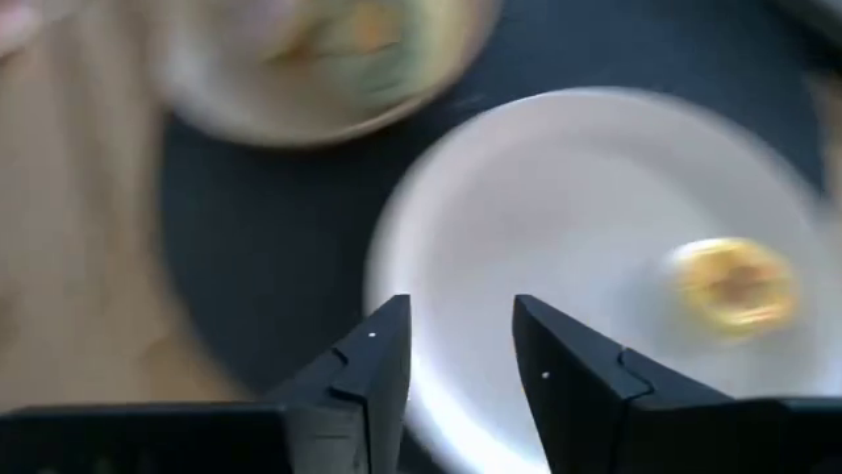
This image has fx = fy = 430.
- the yellow mini donut at (732,274) real width (cm): 4.8
- 3D dist the white plate at (588,177) to the yellow mini donut at (732,274) (cm): 7.9
- which farther the white plate at (588,177) or the yellow mini donut at (732,274): white plate
